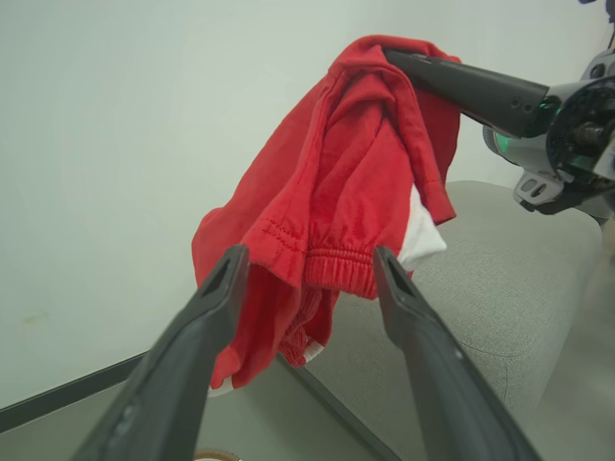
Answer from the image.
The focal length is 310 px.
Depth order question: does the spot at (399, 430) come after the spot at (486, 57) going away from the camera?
no
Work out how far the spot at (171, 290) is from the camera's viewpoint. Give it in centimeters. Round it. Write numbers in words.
sixty-four centimetres
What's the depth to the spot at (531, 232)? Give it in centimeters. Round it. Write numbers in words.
seventy-one centimetres
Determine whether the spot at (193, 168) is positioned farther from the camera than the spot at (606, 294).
no
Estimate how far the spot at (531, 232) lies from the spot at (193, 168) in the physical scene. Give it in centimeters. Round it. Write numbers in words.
seventy-six centimetres
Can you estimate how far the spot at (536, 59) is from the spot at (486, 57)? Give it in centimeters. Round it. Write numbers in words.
fifty-four centimetres
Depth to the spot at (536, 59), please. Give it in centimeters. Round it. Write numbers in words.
one hundred forty centimetres
